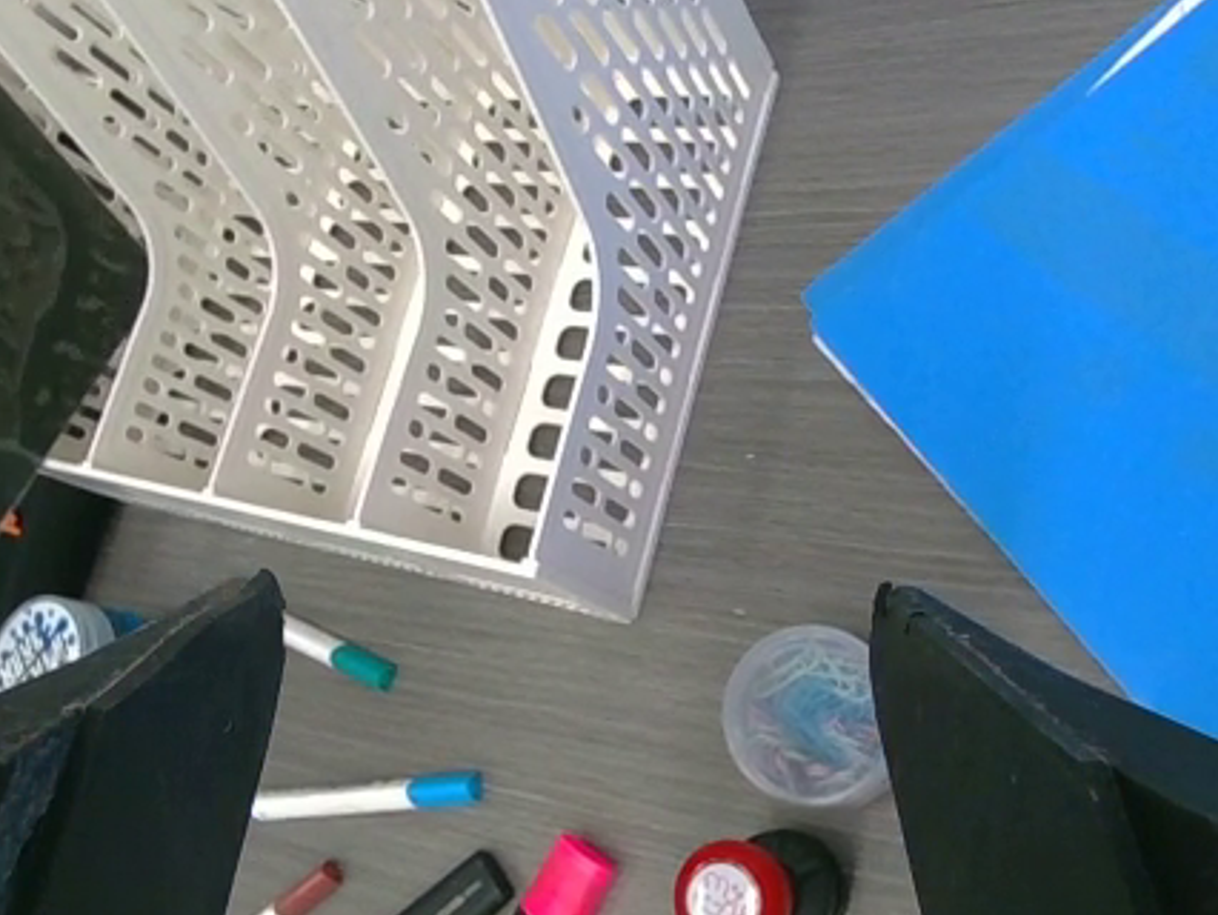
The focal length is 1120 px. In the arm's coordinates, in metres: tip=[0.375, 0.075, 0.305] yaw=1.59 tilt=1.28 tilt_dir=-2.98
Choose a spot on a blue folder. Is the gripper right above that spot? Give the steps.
Blue folder: at (1185, 333)
Where the gripper would land: (931, 794)
Gap right in the image ≈ 0.105 m
Gap up in the image ≈ 0.152 m
Image right, in the arm's axes = (cos(yaw), sin(yaw)) = (cos(1.59), sin(1.59)) = (-0.019, 1.000)
Image up, in the arm's axes = (-sin(yaw), cos(yaw)) = (-1.000, -0.019)
Move = gap right * image right + gap up * image up = 0.105 * (-0.019, 1.000) + 0.152 * (-1.000, -0.019) = (-0.154, 0.102) m
New position = tip + move = (0.375, 0.075) + (-0.154, 0.102) = (0.221, 0.177) m
Length of the move = sqrt((-0.154)^2 + 0.102^2) = 0.185 m
Lined up (within 0.02 m)? 0.185 >= 0.02, so no
